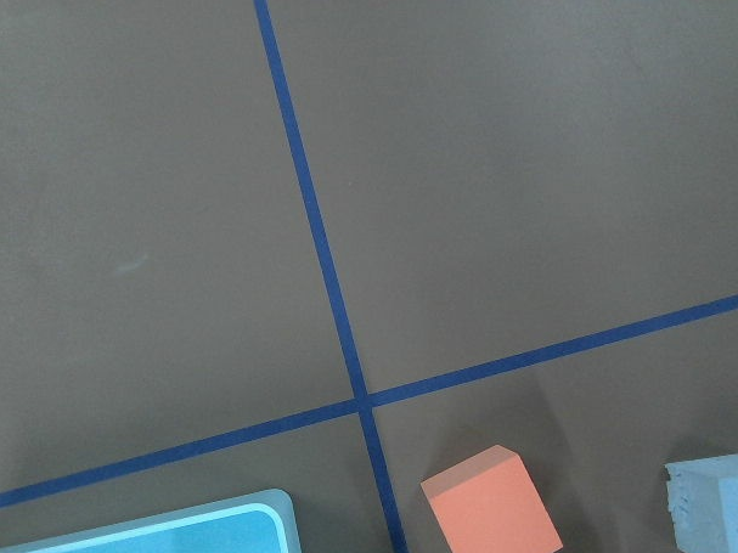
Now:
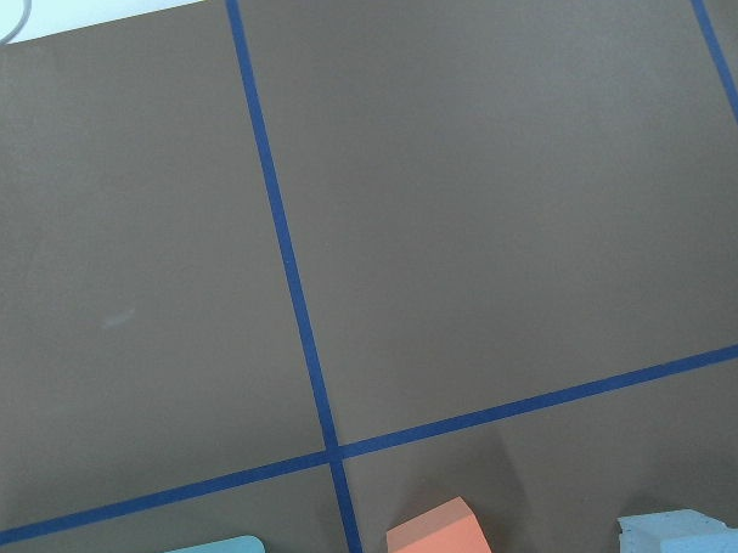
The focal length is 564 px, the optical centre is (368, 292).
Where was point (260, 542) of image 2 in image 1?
[288, 495]
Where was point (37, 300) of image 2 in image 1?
[44, 247]
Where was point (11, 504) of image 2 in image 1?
[21, 461]
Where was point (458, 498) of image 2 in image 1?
[497, 446]
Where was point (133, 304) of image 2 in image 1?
[146, 249]
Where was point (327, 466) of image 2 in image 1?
[356, 415]
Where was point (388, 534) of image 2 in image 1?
[423, 484]
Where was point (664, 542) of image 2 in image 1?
[722, 481]
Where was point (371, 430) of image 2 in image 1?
[402, 377]
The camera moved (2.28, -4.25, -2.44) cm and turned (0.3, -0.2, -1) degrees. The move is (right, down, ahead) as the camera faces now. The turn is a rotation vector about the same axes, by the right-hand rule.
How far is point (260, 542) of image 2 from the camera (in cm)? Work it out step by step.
In image 1: (288, 495)
Lens distortion: small
Without the rotation = (288, 495) rotated by (-0.3, 0.2, 1) degrees = (286, 497)
Shift in y = 497 − 542 = -45 px
Pixels from centre = 497 − 292 = 205 px
Depth = (focal length × move down − pixels from centre × move ahead) ÷ shift = (564 × (-4.25) − 205 × (-2.44)) ÷ (-45) = (-2397 − (-500.2)) ÷ (-45) = -1896.8 ÷ (-45) = 42.2 cm
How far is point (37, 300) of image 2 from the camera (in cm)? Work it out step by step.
In image 1: (44, 247)
Lens distortion: small
Without the rotation = (44, 247) rotated by (-0.3, 0.2, 1) degrees = (48, 244)
Shift in y = 244 − 300 = -56 px
Pixels from centre = 244 − 292 = -48 px
Depth = (focal length × move down − pixels from centre × move ahead) ÷ shift = (564 × (-4.25) − (-48) × (-2.44)) ÷ (-56) = (-2397 − 117.12) ÷ (-56) = -2514.12 ÷ (-56) = 44.9 cm
